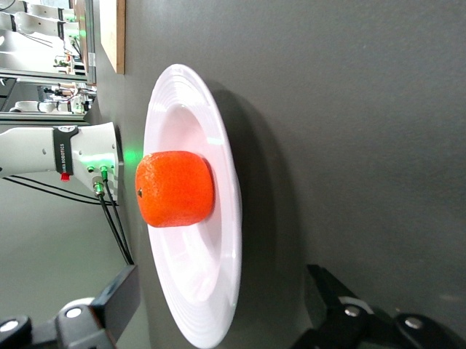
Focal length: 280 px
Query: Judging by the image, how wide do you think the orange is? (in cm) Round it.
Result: 6 cm
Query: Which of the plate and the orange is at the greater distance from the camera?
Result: the plate
